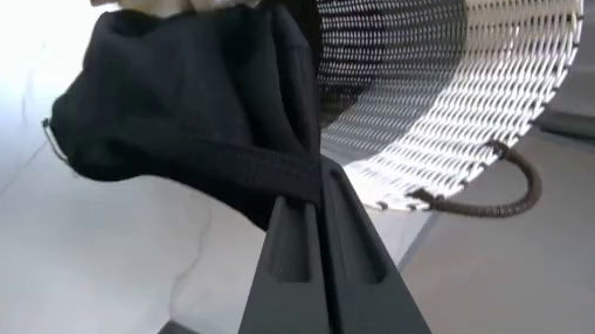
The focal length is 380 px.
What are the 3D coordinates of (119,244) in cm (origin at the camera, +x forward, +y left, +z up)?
(69.6, 33.9, -14.8)

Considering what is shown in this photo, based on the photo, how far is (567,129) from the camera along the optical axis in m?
1.157

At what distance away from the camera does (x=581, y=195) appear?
3.425 feet

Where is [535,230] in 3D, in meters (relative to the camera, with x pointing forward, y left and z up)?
(1.059, -0.658, -0.177)

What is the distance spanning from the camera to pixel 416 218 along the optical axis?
1184 mm

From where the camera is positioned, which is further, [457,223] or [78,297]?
[457,223]

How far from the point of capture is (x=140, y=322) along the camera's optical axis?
768 mm

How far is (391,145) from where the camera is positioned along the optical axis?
1.785ft

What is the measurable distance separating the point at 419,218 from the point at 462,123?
717mm

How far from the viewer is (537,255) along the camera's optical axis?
1028 mm

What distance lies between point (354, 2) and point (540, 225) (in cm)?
81.8

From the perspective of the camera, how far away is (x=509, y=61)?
563 millimetres

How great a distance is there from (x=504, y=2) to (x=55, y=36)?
655 mm

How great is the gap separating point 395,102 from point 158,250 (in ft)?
1.750

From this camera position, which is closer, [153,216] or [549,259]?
[153,216]

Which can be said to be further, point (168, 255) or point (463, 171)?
point (168, 255)

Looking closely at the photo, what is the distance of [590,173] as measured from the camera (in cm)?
105.8

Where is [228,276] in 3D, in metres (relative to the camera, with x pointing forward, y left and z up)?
(0.858, 0.160, -0.253)

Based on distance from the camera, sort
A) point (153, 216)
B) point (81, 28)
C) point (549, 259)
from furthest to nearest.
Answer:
point (549, 259), point (153, 216), point (81, 28)

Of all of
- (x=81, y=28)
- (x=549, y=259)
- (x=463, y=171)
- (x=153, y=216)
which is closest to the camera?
(x=463, y=171)

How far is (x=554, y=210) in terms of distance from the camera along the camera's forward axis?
1059 mm

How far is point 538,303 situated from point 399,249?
37.6 cm

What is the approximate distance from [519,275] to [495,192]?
256 millimetres
